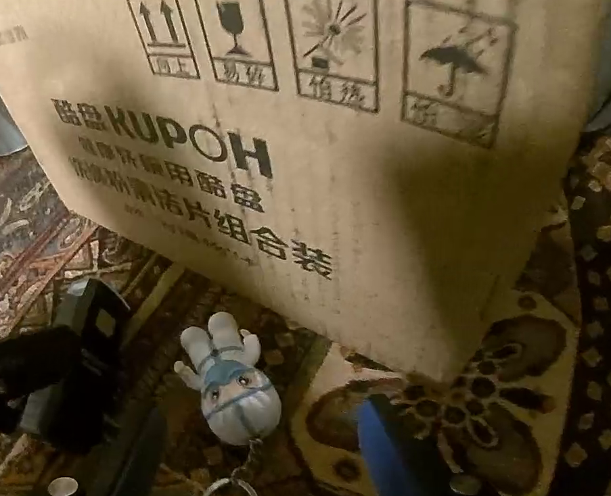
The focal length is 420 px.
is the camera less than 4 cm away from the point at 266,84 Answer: no
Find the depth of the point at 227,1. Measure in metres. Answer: 0.068
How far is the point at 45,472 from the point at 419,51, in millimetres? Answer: 184
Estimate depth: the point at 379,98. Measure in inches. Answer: 2.8
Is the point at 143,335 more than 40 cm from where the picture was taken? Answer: no
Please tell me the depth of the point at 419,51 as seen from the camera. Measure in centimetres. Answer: 5.9
